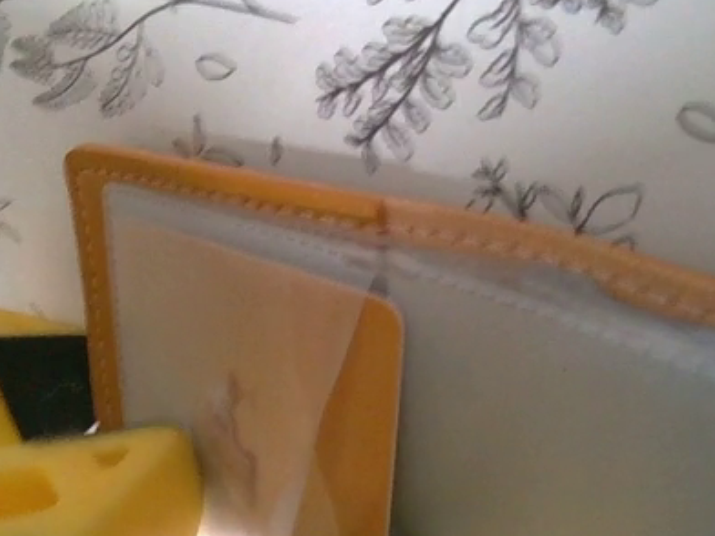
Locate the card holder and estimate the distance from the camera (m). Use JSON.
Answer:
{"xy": [619, 403], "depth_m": 0.067}

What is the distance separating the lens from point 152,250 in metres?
0.105

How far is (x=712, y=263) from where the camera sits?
68mm

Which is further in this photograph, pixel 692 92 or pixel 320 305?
pixel 320 305

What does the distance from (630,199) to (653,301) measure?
0.011m

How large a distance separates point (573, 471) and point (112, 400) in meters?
0.081

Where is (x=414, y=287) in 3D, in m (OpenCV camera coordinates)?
(0.006, 0.002, 0.078)

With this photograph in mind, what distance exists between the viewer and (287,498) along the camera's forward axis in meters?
0.095

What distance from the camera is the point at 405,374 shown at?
0.267ft

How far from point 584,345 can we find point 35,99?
10.1cm

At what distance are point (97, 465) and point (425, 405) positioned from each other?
43 mm

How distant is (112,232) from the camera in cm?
11.0

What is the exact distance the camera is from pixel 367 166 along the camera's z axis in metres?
0.087

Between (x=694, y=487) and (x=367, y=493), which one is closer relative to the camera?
(x=694, y=487)

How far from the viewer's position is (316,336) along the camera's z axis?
0.286 ft

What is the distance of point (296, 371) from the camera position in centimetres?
9.0

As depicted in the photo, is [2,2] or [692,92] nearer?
[692,92]

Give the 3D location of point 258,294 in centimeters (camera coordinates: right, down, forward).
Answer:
(-1.3, 0.4, 9.3)

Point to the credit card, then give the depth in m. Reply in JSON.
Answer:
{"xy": [352, 440], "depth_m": 0.086}
